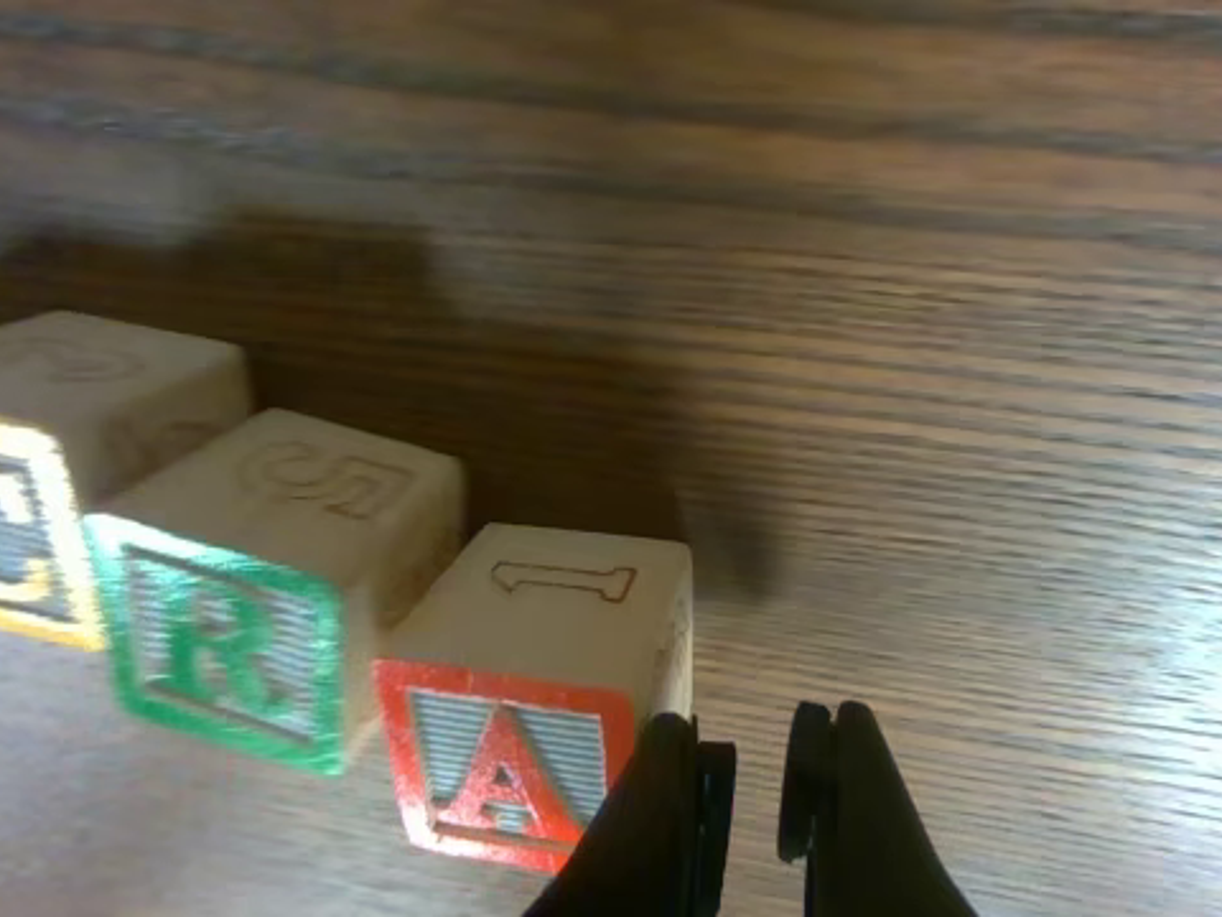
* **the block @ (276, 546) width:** 3.4 cm
